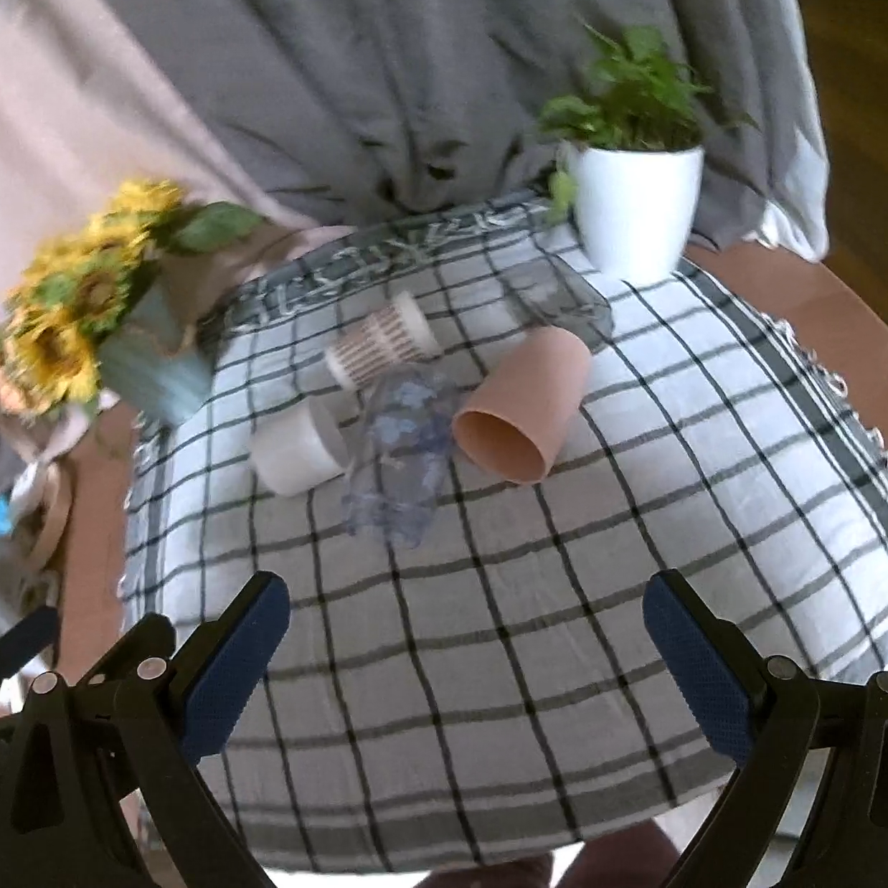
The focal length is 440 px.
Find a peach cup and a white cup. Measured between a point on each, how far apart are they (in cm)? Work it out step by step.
Peach cup: pixel (521, 401), depth ≈ 28.0 cm
White cup: pixel (296, 451), depth ≈ 31.6 cm
Gap across the image ≈ 16.5 cm
Depth gap = 31.6 - 28.0 = 3.6 cm
Straight-line distance = √(gap across the image² + depth gap²) = √(16.5² + 3.6²) = 16.9 cm
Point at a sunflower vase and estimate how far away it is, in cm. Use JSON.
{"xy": [155, 372], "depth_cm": 38.6}
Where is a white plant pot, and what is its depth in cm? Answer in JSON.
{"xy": [635, 207], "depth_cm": 33.8}
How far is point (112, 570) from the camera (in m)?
0.364
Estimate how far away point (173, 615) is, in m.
0.315
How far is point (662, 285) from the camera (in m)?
0.409
